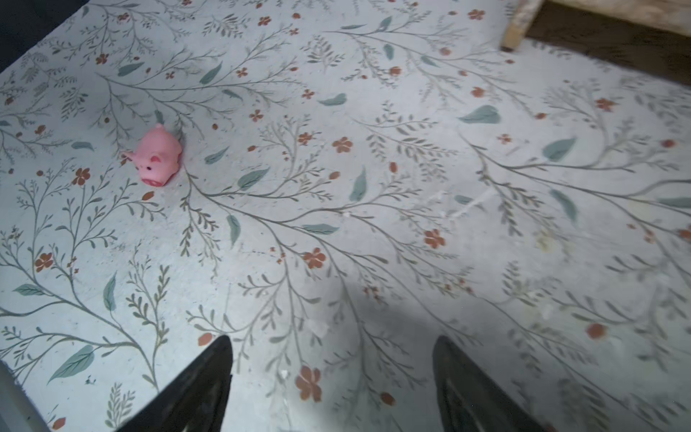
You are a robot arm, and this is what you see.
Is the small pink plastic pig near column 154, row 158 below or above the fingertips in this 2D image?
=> above
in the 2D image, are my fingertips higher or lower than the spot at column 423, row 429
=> higher
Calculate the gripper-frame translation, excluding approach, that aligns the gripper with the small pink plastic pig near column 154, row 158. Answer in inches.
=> 5.7 to the left, 1.3 up
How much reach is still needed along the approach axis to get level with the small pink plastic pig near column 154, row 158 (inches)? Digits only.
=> 5.4
